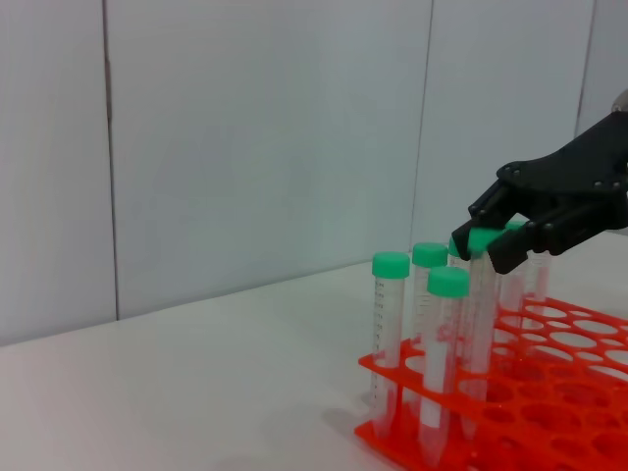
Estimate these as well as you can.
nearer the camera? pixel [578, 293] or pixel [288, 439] pixel [288, 439]
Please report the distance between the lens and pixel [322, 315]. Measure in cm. 55.2
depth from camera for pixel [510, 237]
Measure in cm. 32.8
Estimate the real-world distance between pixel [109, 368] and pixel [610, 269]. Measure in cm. 59.8
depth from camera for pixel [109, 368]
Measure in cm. 43.8
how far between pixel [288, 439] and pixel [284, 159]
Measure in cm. 32.1
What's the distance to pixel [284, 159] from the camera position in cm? 60.9
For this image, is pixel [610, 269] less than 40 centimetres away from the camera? No.
